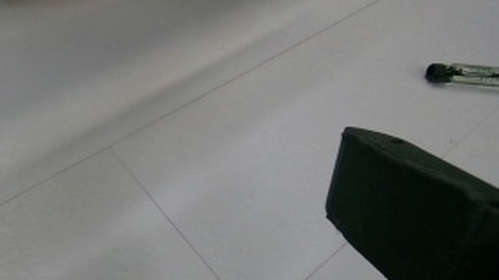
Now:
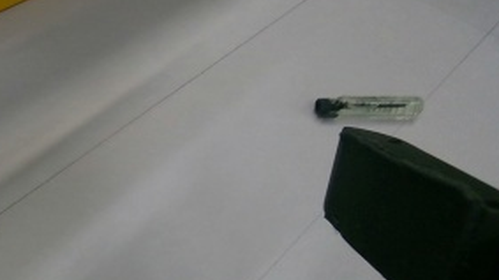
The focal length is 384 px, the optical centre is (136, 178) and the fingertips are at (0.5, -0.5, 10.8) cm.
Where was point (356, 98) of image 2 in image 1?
[470, 66]
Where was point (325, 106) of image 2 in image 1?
[438, 71]
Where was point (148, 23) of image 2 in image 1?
out of view
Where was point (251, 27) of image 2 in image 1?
out of view
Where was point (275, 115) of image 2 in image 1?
[389, 76]
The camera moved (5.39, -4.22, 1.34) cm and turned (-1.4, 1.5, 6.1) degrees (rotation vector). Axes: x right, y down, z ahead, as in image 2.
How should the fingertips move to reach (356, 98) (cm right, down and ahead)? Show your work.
In image 1: (470, 66)
Lens distortion: small
Without the rotation = (470, 66) rotated by (1.4, -1.5, -6.1) degrees = (441, 24)
Disparity in x = 441 - 356 = 85 px
Pixels from centre = 441 - 136 = 305 px
Depth = (focal length × move right - pixels from centre × move ahead) / disparity = (384 × 5.39 - 305 × 1.34) / 85 = (2069.76 - 408.7) / 85 = 1661.06 / 85 = 19.5 cm
Right of the camera = (x - centre x) × depth / focal length = (356 - 136) × 19.5 / 384 = 11.2 cm
Down from the camera = (y - centre y) × depth / focal length = (98 - 178) × 19.5 / 384 = -4.1 cm
From the fingertips = (right, down, depth) - fingertips = (11.2, -4.1, 19.5) - (0.5, -0.5, 10.8) = (10.7, -3.6, 8.7) cm
Is that point where the fingertips would close? no
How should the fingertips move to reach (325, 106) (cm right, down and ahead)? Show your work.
In image 1: (438, 71)
Lens distortion: small
Without the rotation = (438, 71) rotated by (1.4, -1.5, -6.1) degrees = (411, 32)
Disparity in x = 411 - 325 = 86 px
Pixels from centre = 411 - 136 = 275 px
Depth = (focal length × move right - pixels from centre × move ahead) / disparity = (384 × 5.39 - 275 × 1.34) / 86 = (2069.76 - 368.5) / 86 = 1701.26 / 86 = 19.8 cm
Right of the camera = (x - centre x) × depth / focal length = (325 - 136) × 19.8 / 384 = 9.7 cm
Down from the camera = (y - centre y) × depth / focal length = (106 - 178) × 19.8 / 384 = -3.7 cm
From the fingertips = (right, down, depth) - fingertips = (9.7, -3.7, 19.8) - (0.5, -0.5, 10.8) = (9.2, -3.2, 9.0) cm
Is that point where the fingertips would close? no
